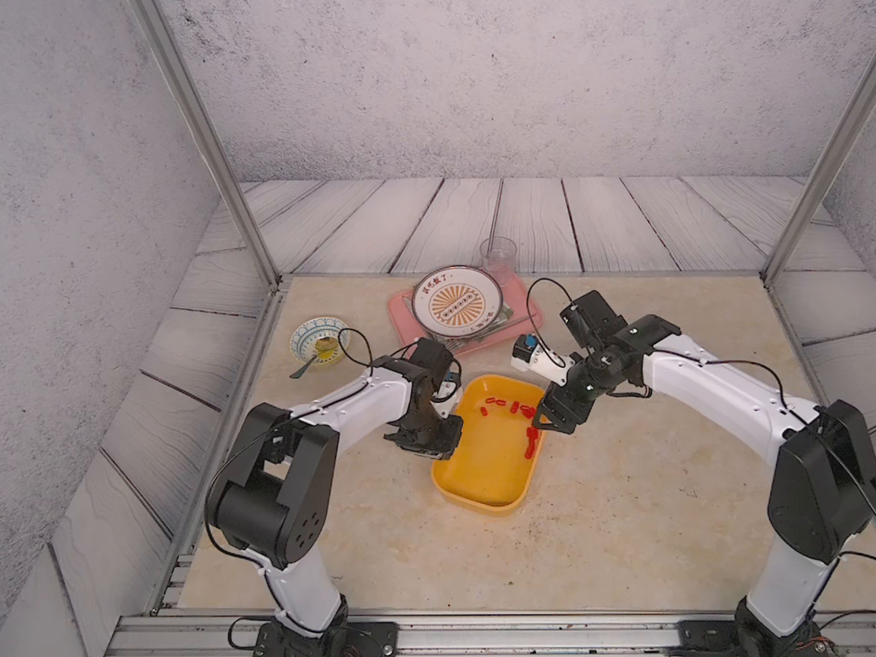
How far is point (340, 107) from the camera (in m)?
0.968
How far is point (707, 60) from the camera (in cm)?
90.6
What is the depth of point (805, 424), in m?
0.490
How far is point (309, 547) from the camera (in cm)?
50.9
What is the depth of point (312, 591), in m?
0.595
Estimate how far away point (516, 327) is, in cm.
113.6
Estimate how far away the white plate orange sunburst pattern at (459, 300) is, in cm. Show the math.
Opposite edges: (415, 291), (503, 310)
Physical size ~ 20.2 cm
Apparent size = sqrt((503 - 415)**2 + (310 - 291)**2) = 90 px
Focal length ~ 530 px
Distance = focal length * physical size / apparent size = 530 * 20.2 / 90 = 119.0 cm
